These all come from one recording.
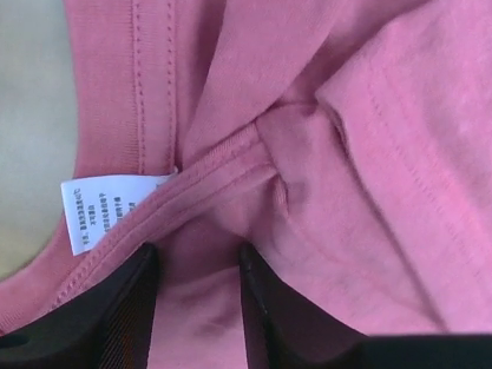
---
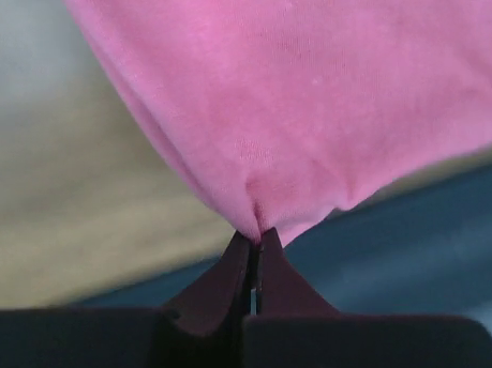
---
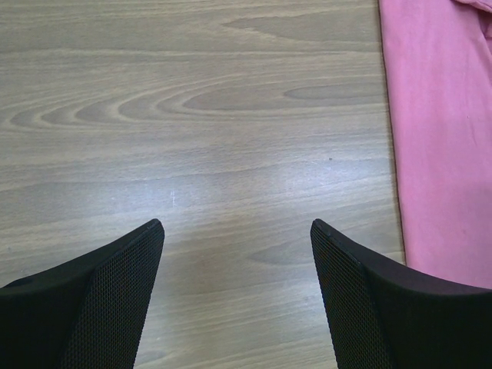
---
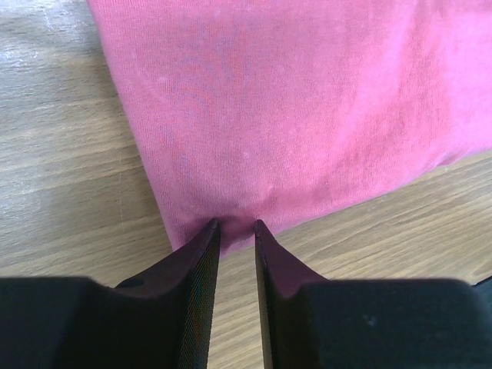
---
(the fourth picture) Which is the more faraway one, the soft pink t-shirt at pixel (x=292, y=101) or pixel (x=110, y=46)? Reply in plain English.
The soft pink t-shirt at pixel (x=292, y=101), it's more distant.

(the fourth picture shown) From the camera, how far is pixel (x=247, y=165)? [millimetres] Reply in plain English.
It's 142 millimeters away.

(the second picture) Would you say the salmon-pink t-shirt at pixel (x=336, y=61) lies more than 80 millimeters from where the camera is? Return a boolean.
True

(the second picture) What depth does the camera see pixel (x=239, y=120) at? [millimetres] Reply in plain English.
The camera is 155 millimeters from pixel (x=239, y=120).

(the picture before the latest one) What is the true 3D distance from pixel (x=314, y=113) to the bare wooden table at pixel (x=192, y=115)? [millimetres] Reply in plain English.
I'd say 116 millimeters.

